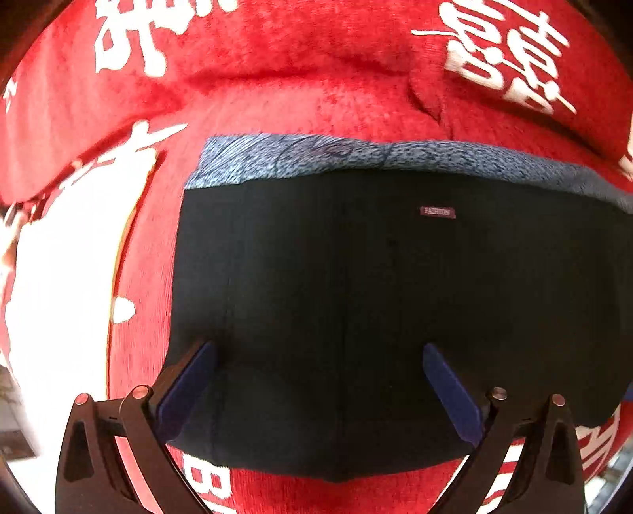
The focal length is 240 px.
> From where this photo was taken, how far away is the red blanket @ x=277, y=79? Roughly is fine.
7 inches.
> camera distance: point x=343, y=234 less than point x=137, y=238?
Yes.
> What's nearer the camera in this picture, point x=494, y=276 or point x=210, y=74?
Point x=494, y=276.
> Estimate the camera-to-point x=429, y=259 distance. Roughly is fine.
4 inches.
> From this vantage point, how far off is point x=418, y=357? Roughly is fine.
4 inches.
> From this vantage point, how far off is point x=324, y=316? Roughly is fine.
4 inches.
